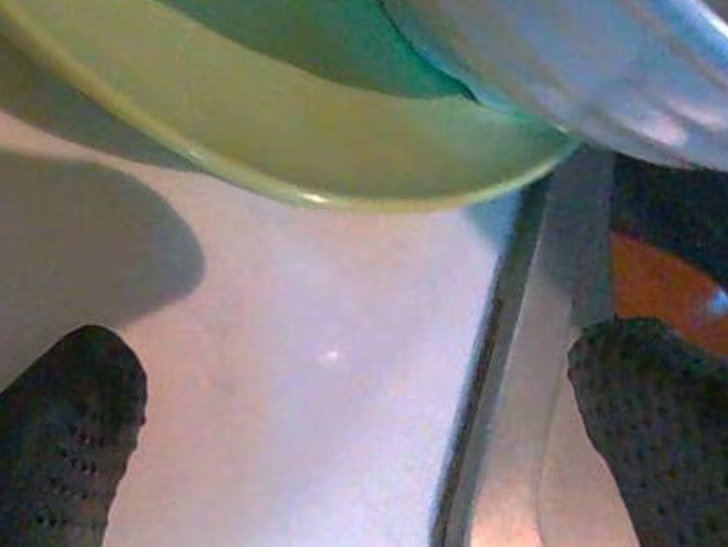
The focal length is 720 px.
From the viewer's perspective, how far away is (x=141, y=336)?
0.107 meters

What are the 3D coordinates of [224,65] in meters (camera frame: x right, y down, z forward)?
(-0.024, -0.035, 0.121)

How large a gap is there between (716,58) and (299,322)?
74 mm

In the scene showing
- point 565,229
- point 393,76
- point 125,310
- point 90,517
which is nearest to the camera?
point 90,517

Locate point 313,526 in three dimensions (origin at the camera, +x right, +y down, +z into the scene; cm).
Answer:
(-0.9, 4.3, 11.9)

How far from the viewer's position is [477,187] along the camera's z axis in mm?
141

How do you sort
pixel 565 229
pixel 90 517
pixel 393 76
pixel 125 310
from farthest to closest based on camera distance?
pixel 565 229 → pixel 393 76 → pixel 125 310 → pixel 90 517

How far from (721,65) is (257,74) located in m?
0.072

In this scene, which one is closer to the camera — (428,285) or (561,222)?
(428,285)

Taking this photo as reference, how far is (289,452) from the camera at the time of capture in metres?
0.119

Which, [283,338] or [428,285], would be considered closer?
[283,338]

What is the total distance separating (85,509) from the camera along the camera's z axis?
0.245 ft

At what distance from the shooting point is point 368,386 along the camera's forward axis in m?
0.133

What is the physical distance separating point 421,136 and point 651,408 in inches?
2.94

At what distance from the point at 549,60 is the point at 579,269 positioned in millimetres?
89

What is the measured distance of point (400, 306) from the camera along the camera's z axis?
143mm

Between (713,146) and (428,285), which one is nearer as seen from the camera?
(713,146)

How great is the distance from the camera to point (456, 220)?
15.9 cm

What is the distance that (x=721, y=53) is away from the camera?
83 millimetres

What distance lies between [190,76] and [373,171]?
3.6cm

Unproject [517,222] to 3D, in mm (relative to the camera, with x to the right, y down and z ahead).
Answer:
(36, -12, 172)

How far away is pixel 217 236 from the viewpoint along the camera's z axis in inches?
4.71

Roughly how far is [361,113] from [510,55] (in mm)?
36
